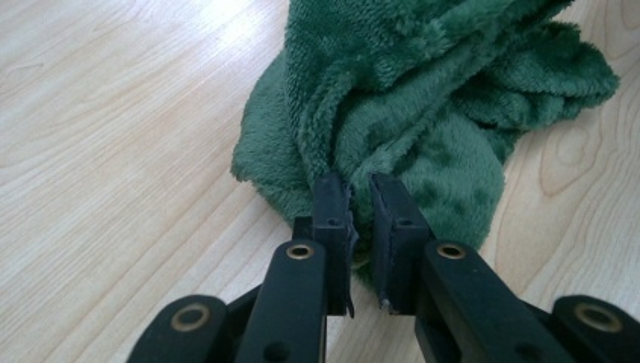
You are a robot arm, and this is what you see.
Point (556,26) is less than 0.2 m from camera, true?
Yep
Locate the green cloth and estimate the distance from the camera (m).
(424,91), 0.106 m
